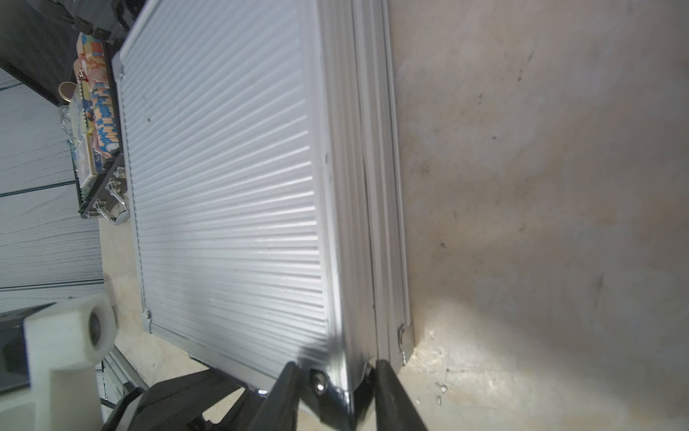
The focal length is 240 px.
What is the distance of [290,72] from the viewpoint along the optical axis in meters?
0.084

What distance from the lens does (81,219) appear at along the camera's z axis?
1.753 feet

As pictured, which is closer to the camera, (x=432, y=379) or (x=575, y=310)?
(x=575, y=310)

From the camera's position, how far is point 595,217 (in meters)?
0.085

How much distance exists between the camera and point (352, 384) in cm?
8.1

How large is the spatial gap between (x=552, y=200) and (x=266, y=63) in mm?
118

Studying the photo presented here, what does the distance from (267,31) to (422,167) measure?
0.273 ft

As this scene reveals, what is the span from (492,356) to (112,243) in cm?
63.1

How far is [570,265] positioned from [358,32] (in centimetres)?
11.3

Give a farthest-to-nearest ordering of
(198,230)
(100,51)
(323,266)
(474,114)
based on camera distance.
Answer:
(100,51), (198,230), (474,114), (323,266)

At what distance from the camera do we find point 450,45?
10.6 cm

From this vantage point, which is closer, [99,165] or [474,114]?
[474,114]

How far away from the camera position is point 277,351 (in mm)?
102

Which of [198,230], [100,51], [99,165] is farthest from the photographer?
[99,165]

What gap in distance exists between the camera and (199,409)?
0.134 m

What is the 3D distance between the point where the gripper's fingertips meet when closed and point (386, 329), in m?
0.021

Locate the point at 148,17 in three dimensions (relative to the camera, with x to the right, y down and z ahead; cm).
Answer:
(-11.9, -11.9, 14.9)

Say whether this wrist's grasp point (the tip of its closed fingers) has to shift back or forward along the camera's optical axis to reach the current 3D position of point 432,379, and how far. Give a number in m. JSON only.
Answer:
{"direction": "forward", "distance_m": 0.028}

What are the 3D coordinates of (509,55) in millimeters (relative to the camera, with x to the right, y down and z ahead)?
(66, -62, 95)

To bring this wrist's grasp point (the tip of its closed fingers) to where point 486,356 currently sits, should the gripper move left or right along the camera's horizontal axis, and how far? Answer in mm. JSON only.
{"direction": "right", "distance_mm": 65}

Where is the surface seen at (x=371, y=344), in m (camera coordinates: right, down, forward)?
(0.012, 0.042, 0.090)

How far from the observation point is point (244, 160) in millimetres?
103

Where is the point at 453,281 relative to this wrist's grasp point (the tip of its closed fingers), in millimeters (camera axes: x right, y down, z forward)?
(52, -25, 18)

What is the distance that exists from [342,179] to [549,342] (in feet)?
0.330

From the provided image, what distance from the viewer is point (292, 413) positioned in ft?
0.253

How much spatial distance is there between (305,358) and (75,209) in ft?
2.361
